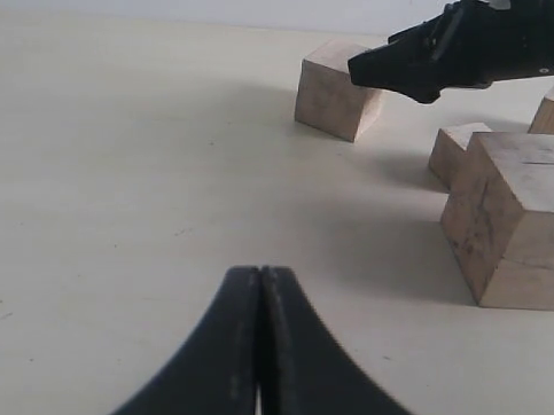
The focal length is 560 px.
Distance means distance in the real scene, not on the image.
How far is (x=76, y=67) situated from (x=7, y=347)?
32.8 centimetres

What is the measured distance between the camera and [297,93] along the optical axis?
0.51 meters

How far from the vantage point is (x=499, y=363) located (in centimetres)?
31.9

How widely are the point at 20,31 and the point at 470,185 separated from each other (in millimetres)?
502

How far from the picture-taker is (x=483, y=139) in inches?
13.35

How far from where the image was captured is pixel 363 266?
0.37m

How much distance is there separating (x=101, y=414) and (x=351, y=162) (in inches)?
10.41

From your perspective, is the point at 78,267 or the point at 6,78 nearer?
the point at 78,267

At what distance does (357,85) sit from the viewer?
43.0 centimetres

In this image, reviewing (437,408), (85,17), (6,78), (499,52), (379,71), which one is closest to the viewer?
(437,408)

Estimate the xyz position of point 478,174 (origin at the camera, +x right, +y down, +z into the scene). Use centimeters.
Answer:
(11.9, -2.0, 34.0)

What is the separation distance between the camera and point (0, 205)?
38.1 centimetres

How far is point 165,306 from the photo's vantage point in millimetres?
330

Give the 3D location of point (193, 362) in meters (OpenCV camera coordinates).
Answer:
(-0.012, 0.022, 0.081)

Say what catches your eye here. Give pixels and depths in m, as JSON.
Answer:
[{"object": "largest cube", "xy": [543, 221], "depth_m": 0.298}]

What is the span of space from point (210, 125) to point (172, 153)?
0.05m

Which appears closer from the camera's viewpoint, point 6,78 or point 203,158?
point 203,158

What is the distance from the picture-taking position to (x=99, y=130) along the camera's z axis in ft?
1.51
